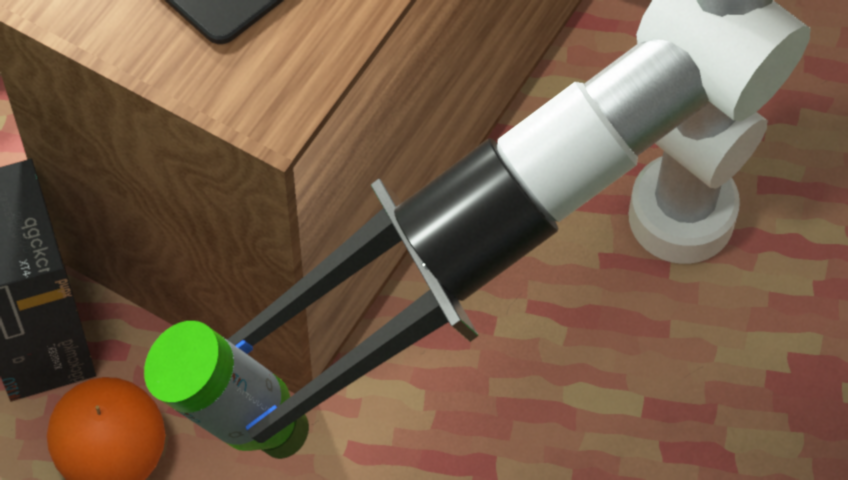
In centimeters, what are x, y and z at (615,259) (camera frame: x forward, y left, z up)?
(151.9, -13.9, -1.4)

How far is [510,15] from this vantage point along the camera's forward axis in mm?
1611

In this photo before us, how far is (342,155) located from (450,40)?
0.429 feet

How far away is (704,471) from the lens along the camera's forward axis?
56.68 inches

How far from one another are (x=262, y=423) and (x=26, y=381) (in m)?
0.412

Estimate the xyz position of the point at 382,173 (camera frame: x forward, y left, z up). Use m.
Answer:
(1.542, 0.031, 0.049)

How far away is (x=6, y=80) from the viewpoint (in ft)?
4.275

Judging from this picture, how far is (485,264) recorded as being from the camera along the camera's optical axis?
1.055 meters

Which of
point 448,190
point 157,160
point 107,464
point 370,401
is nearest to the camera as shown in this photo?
point 448,190

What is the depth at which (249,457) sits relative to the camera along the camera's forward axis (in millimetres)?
1442

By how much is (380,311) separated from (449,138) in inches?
5.86

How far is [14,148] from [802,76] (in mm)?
598

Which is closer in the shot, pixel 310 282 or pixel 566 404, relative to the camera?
pixel 310 282

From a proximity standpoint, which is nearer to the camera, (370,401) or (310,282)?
(310,282)

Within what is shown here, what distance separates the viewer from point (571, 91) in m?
1.051

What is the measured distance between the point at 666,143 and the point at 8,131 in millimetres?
500

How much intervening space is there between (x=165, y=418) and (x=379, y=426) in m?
0.149

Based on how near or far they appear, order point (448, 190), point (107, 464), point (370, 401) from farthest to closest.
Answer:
point (370, 401), point (107, 464), point (448, 190)

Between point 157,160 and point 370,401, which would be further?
point 370,401

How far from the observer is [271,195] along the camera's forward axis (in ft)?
4.013

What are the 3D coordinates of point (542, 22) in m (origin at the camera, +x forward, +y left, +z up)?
(1.608, -0.091, 0.167)

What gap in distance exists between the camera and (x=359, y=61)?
122.6 centimetres

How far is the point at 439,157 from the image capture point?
1549 mm
